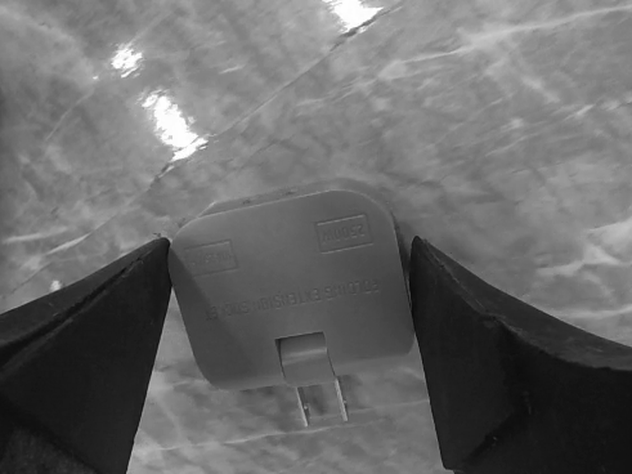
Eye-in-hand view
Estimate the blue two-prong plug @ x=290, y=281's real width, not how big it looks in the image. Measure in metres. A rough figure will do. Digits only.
0.06
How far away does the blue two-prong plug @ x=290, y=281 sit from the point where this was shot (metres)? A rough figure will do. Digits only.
0.14
